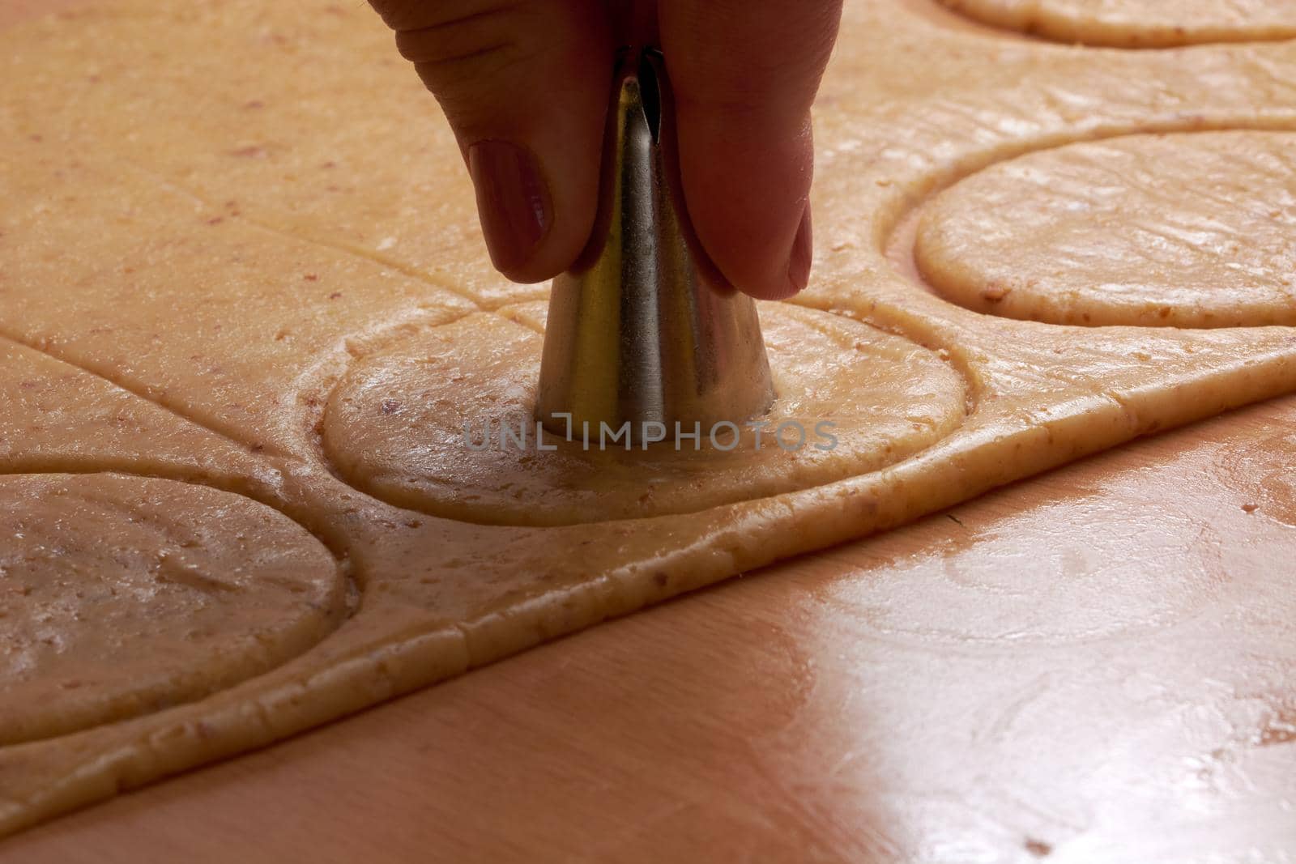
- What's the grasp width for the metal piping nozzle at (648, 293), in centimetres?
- The physical width of the metal piping nozzle at (648, 293) comes out to 1.7 cm.
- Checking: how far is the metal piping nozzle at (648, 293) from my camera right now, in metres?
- In camera coordinates, the metal piping nozzle at (648, 293) has a depth of 0.172 m.
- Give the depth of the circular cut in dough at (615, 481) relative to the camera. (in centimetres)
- The z-distance from the camera to the circular cut in dough at (615, 481) is 17.1 cm.
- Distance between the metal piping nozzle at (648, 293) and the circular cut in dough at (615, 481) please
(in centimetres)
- The metal piping nozzle at (648, 293) and the circular cut in dough at (615, 481) sit about 1.6 cm from each other.
